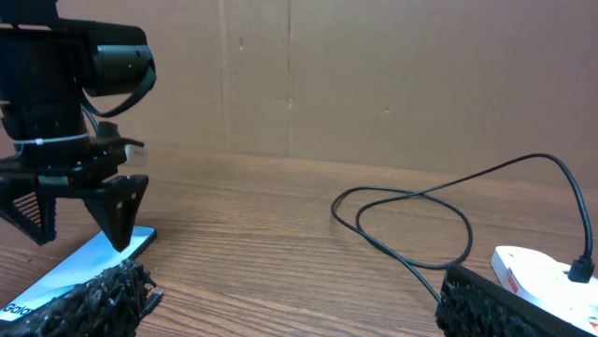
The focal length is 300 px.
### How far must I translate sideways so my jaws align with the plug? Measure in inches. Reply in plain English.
It comes to 10.5 inches to the right.

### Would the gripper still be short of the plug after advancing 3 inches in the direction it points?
yep

